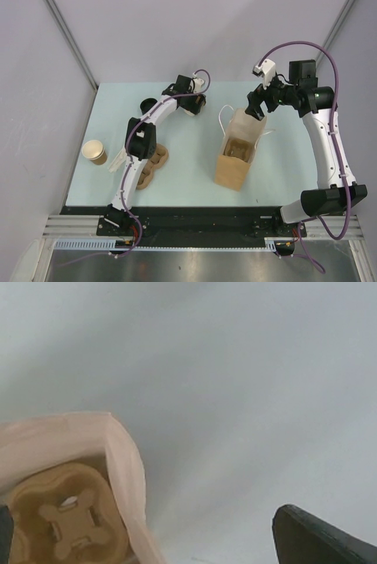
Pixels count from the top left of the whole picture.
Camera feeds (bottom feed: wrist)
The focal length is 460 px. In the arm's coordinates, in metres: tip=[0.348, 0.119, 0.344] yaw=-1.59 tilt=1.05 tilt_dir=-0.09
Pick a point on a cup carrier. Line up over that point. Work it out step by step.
Cup carrier: pixel (59, 517)
Spot straight below the gripper: (105, 517)
Error right in the image ~ -0.041 m
Error up in the image ~ 0.000 m
Image right, in the arm's axes = (cos(yaw), sin(yaw)) = (cos(-1.59), sin(-1.59)) = (-0.019, -1.000)
Image up, in the arm's axes = (-sin(yaw), cos(yaw)) = (1.000, -0.019)
Move = error right * image right + error up * image up = -0.041 * (-0.019, -1.000) + 0.000 * (1.000, -0.019) = (0.001, 0.041) m
Goal = tip + move = (0.348, 0.119) + (0.001, 0.041) = (0.349, 0.160) m
Length of the move = sqrt(0.001**2 + 0.041**2) = 0.041 m
Already lined up (within 0.02 m)? 0.041 >= 0.02, so no
